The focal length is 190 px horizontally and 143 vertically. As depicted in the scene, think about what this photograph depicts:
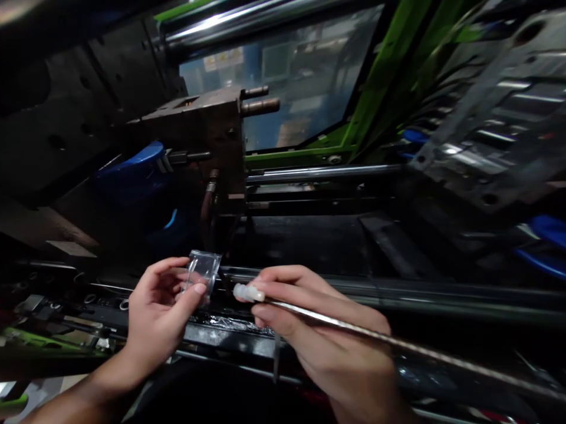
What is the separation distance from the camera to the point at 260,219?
110.3 cm

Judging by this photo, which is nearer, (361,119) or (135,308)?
(135,308)

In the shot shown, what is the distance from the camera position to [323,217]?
1.151 m

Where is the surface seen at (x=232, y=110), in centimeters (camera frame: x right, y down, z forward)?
(-6.9, -21.0, 28.8)

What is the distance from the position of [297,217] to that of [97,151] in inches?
40.26

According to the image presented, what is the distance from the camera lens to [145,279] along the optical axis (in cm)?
16.9

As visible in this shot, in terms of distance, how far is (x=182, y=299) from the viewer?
181 mm

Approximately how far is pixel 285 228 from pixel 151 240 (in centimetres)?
84.6

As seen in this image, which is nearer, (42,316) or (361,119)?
(42,316)

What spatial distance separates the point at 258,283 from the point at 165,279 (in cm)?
12.1

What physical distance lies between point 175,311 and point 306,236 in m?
0.995

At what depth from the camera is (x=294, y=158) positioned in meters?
1.218

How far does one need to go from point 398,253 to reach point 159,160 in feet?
3.247

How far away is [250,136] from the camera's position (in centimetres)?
227.1

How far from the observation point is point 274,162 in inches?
48.27

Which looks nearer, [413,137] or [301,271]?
[301,271]

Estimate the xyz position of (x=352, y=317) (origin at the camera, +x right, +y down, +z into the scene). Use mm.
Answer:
(44, 101, 176)

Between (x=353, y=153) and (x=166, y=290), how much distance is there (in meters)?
1.225

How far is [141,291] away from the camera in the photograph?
16.2 centimetres

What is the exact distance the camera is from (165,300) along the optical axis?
19.8 centimetres

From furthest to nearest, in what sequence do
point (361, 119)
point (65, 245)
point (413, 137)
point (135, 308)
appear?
point (361, 119) → point (413, 137) → point (65, 245) → point (135, 308)

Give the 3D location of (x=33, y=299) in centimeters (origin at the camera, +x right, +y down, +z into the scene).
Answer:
(-72.3, 38.0, 30.7)

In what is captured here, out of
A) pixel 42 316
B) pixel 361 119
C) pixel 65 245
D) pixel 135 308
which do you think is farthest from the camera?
pixel 361 119
